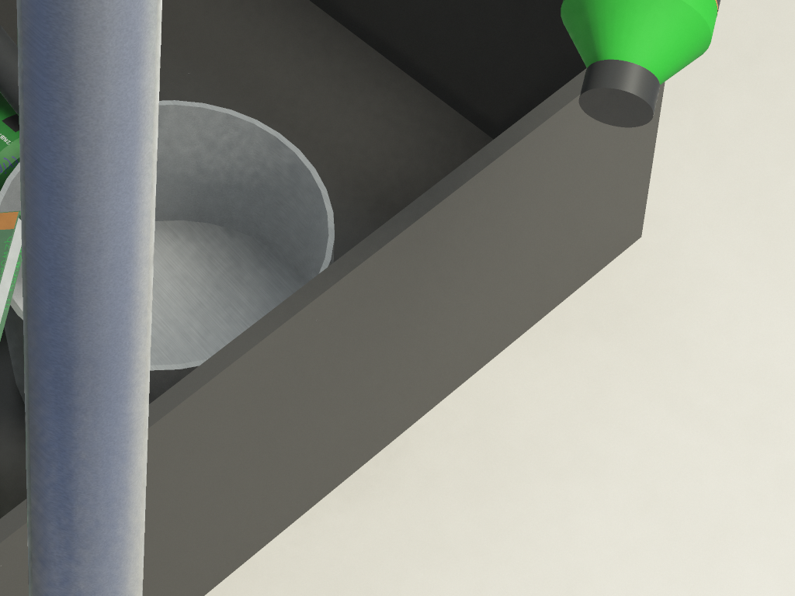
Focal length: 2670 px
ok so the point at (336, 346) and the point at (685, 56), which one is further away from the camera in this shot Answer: point at (336, 346)
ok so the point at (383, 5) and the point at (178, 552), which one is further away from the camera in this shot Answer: point at (383, 5)
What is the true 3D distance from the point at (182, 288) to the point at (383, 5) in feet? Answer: 0.7
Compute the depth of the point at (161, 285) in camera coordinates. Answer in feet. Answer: 4.6
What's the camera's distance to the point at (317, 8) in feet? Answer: 5.0
